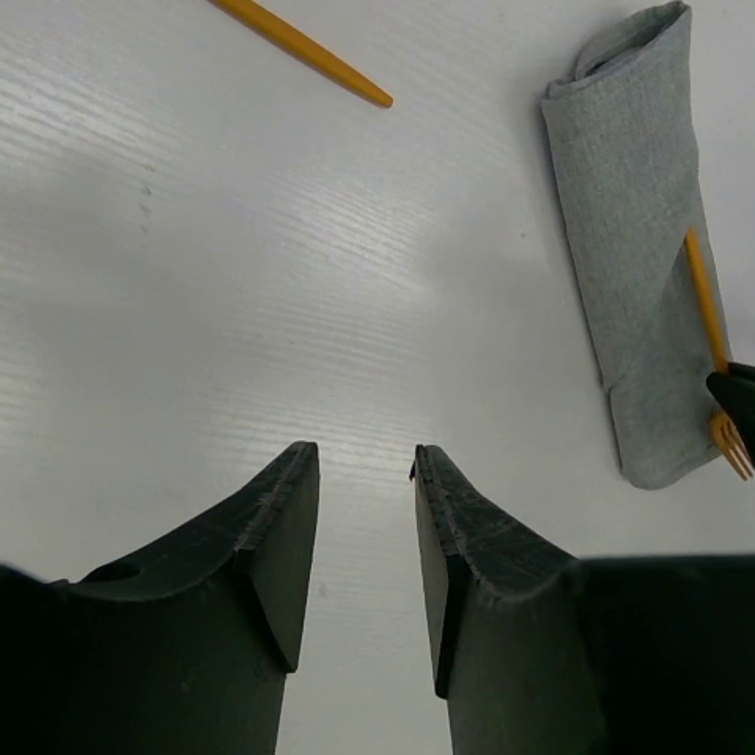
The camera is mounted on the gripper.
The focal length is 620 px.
Measured against the claw, the grey cloth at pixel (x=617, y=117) lies right.
Seen from the wrist camera, the fork at pixel (x=725, y=436) is offset from the fingertips by 214mm right.
To be level with the grey cloth, the gripper must still advance 194mm.
